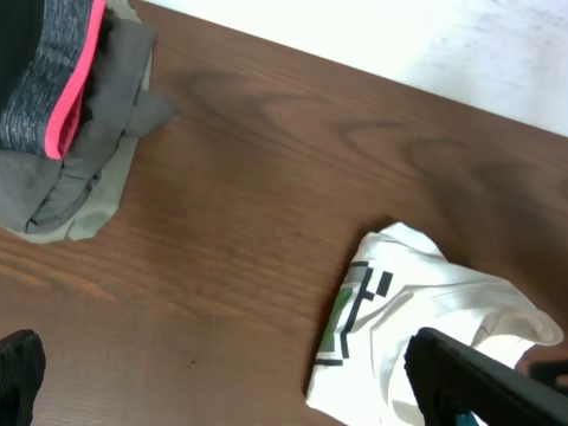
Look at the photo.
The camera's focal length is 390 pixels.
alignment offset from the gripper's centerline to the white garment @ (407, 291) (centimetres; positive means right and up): (16.5, -14.7)
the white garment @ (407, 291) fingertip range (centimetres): 30.8
